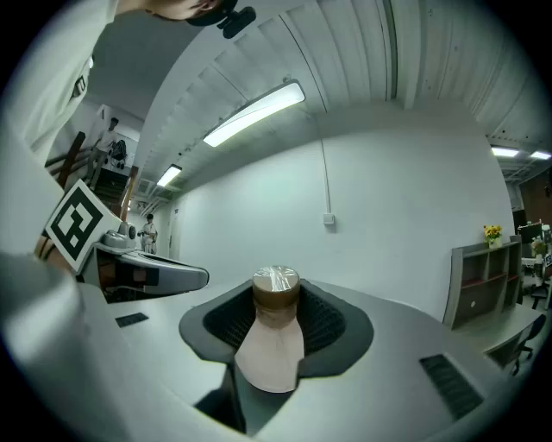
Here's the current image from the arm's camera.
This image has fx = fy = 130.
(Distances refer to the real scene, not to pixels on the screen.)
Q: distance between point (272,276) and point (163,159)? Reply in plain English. Straight line: 11.3 feet.
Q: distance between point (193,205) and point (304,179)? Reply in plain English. Straight line: 8.3 feet.
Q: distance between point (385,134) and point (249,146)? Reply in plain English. Straight line: 6.0 feet.
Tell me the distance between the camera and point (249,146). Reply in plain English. Somewhere near 6.3 feet.
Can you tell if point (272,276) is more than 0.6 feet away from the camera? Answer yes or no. No
